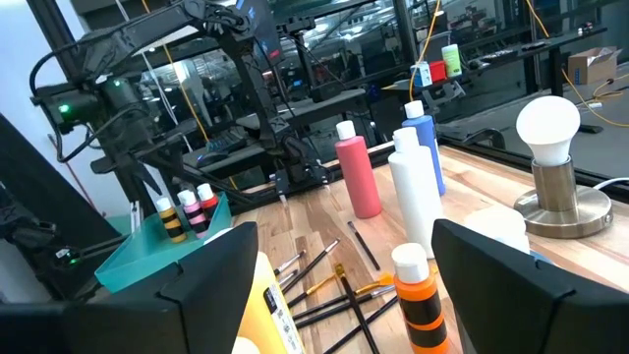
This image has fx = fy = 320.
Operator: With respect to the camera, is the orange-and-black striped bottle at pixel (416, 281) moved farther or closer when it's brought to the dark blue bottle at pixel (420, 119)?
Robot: farther
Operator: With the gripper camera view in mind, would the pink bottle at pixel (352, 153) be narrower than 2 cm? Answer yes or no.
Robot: No.
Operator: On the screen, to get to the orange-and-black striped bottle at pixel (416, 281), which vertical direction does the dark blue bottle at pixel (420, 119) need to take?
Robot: down
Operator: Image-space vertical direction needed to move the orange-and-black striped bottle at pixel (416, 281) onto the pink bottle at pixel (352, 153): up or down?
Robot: up
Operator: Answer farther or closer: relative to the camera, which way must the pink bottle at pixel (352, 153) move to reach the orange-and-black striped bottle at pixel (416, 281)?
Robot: closer
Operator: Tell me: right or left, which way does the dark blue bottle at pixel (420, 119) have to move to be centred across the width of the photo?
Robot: left
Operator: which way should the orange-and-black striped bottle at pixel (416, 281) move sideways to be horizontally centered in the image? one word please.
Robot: left
